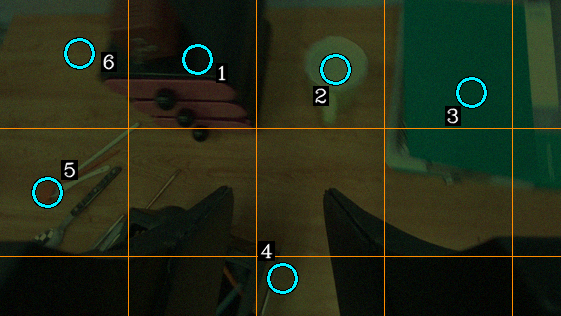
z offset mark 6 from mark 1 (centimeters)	26.6
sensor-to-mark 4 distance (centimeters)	44.0
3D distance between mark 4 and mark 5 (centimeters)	47.3
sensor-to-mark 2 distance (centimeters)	38.8
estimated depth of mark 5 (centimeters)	53.4
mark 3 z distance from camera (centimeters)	42.2
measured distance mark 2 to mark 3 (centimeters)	21.7
